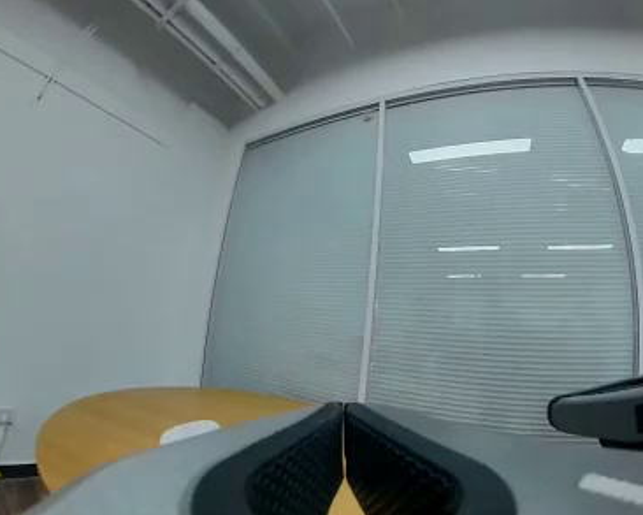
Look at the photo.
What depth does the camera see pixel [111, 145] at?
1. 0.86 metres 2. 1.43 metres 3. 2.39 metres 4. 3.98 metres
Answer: 2
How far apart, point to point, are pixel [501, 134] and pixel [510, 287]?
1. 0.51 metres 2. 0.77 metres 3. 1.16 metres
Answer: 2
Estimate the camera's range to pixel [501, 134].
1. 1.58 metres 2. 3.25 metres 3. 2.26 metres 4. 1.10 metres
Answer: 4
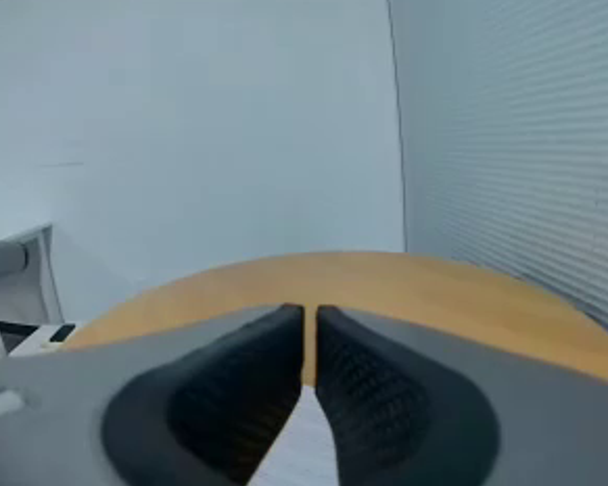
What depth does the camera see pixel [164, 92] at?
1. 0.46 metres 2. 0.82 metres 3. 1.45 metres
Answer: 3
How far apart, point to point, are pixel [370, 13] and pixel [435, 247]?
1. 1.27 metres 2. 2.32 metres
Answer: 1
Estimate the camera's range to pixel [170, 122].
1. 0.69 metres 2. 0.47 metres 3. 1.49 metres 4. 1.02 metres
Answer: 3
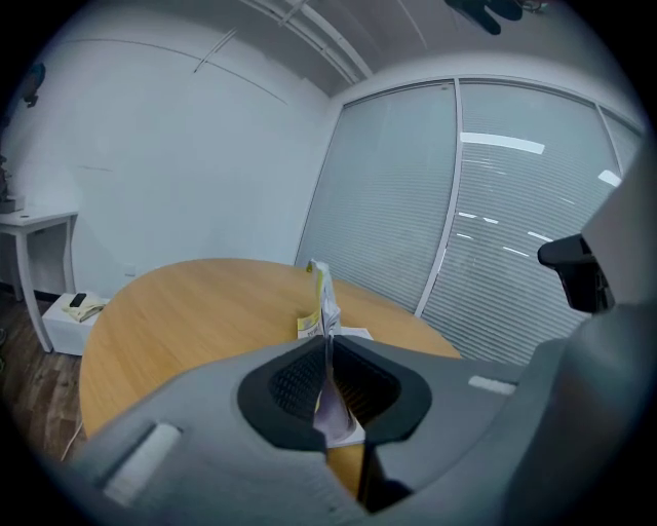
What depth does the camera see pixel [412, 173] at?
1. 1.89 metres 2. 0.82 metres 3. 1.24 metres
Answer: 2
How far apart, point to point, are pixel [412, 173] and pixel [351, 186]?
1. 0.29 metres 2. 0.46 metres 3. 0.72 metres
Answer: 2
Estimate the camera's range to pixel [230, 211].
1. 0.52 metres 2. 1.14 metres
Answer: 2
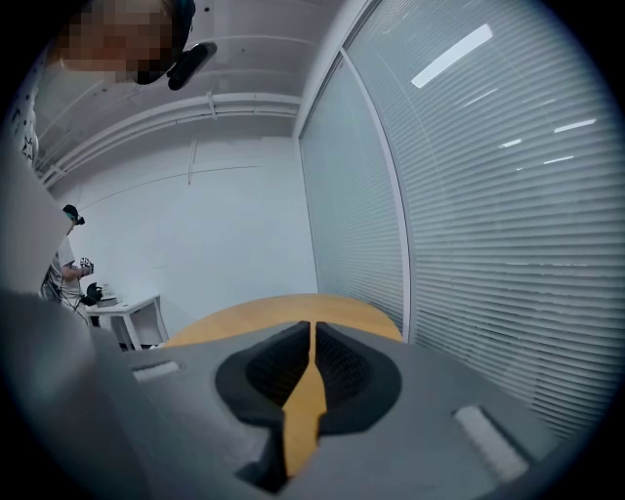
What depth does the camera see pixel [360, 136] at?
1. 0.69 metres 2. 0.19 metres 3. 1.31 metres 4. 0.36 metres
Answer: 1
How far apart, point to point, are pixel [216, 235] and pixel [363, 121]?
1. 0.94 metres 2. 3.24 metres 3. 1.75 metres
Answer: 3
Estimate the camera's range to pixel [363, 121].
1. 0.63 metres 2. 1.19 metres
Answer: 1
